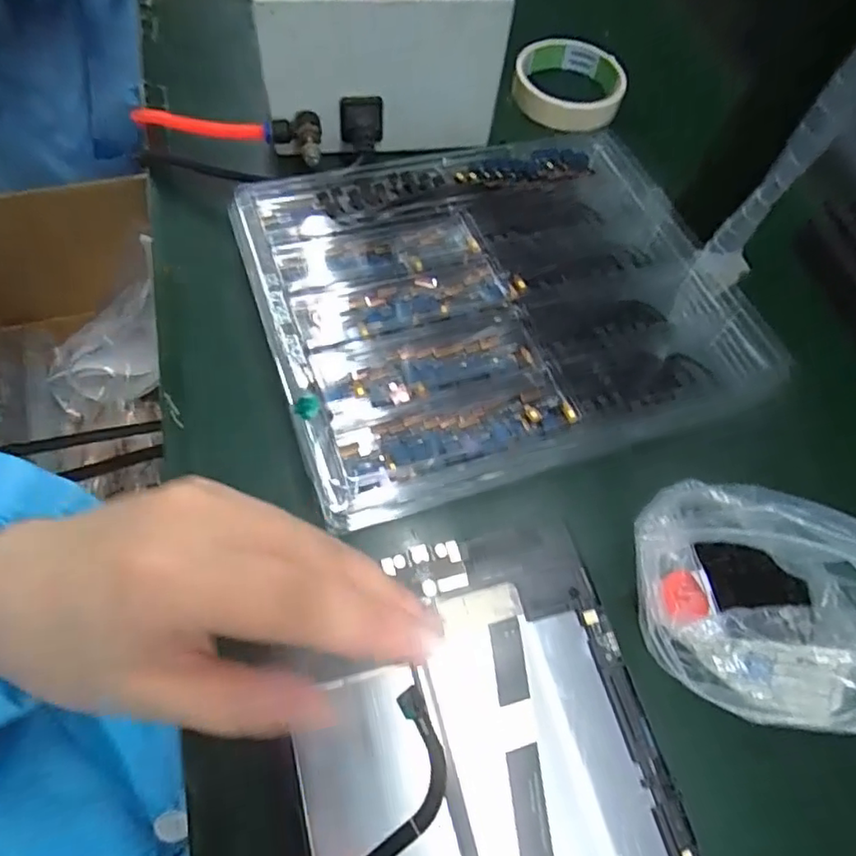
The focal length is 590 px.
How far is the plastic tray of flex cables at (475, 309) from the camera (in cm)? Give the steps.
Opposite edges: (305, 470), (770, 329)
True span ~ 29.3 cm
Span in pixels = sqrt((770 - 305)**2 + (470 - 329)**2) = 486 px
Distance from the camera = focal length * true span / span in pixels = 590 * 29.3 / 486 = 35.6 cm
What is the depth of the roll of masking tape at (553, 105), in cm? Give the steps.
Opposite edges: (511, 86), (627, 86)
True span ~ 9.4 cm
Span in pixels = 627 - 511 = 116 px
Distance from the camera = focal length * true span / span in pixels = 590 * 9.4 / 116 = 47.8 cm
